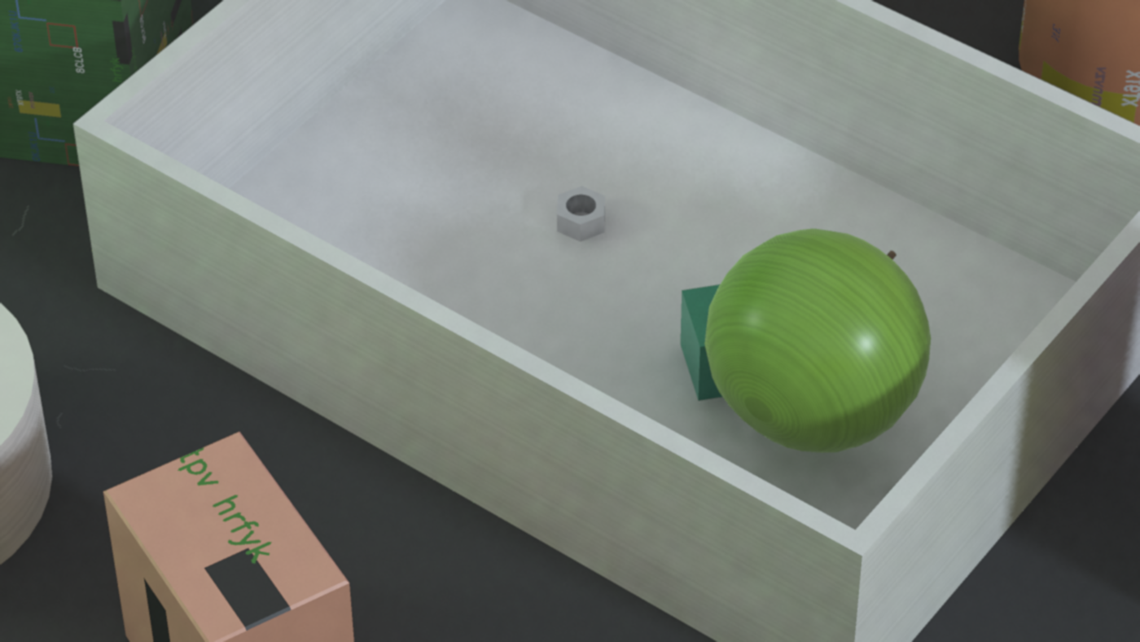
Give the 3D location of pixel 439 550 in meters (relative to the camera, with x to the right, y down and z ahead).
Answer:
(-0.041, 0.071, 1.078)

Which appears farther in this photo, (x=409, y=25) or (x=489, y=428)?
(x=409, y=25)

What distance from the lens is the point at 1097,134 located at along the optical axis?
1.103 metres

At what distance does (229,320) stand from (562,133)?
0.152m

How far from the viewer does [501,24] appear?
124.2 cm

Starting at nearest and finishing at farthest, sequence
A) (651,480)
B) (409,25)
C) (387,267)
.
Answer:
(651,480) → (387,267) → (409,25)

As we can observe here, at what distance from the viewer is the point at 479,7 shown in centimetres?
124.8

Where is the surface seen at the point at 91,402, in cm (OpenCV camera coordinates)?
(-15.5, 2.6, 112.2)

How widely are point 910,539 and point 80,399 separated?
11.21 inches

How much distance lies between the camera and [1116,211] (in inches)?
44.08

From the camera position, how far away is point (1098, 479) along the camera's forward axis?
109.7 centimetres

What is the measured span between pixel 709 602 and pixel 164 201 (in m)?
0.217

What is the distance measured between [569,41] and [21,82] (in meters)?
0.197

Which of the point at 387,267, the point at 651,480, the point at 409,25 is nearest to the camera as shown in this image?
the point at 651,480

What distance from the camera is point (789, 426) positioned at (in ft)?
3.448

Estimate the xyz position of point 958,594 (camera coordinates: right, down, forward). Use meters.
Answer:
(0.119, 0.084, 1.065)

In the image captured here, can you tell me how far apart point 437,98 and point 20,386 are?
0.220m

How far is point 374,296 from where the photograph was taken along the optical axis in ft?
3.459

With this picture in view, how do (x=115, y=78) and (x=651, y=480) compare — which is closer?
(x=651, y=480)

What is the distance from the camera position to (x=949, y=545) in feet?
3.416

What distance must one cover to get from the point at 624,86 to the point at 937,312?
150 mm

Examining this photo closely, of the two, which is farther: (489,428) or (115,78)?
(115,78)

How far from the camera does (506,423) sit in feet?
3.451
